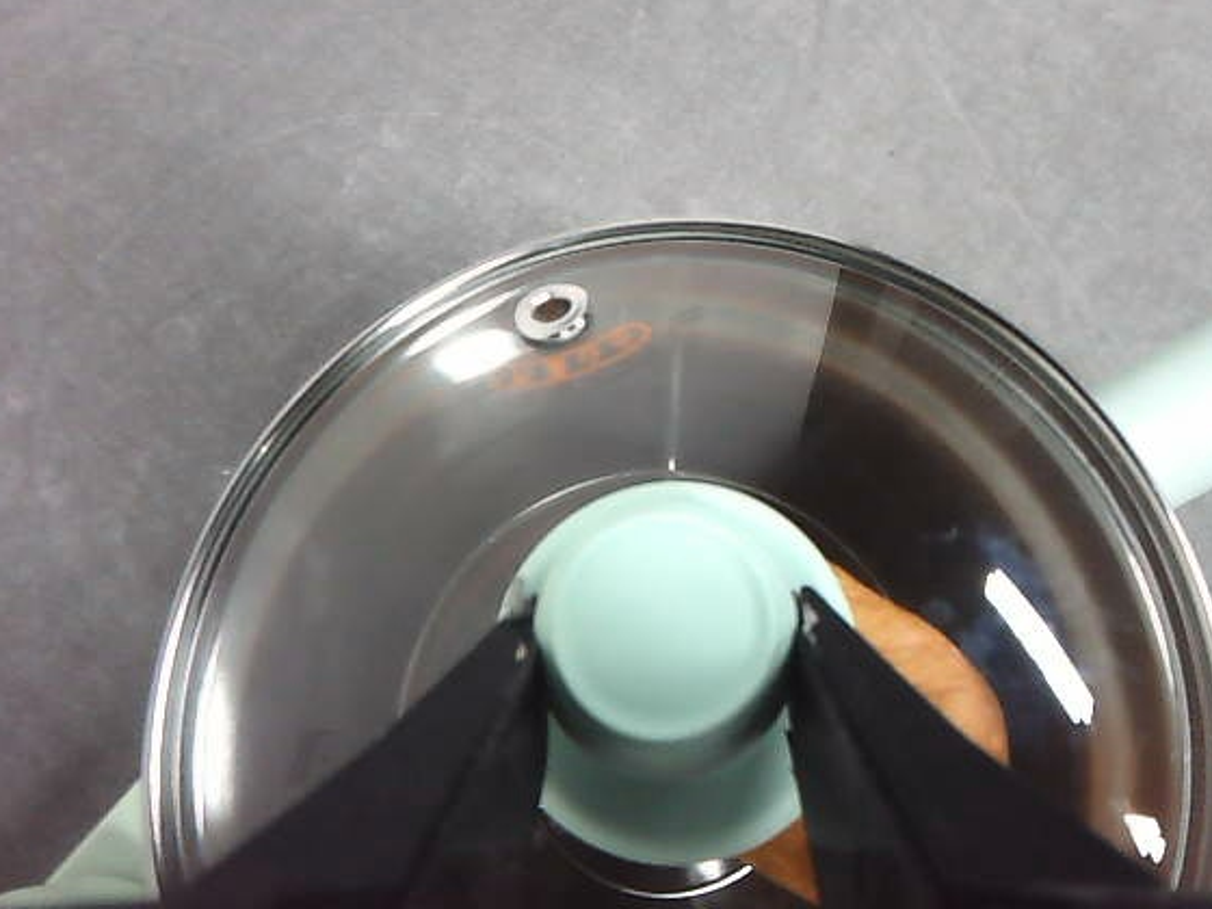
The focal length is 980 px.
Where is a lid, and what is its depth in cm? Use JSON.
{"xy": [788, 369], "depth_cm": 18.7}
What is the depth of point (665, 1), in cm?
39.7
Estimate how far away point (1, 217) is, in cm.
35.7
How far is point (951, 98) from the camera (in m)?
0.38
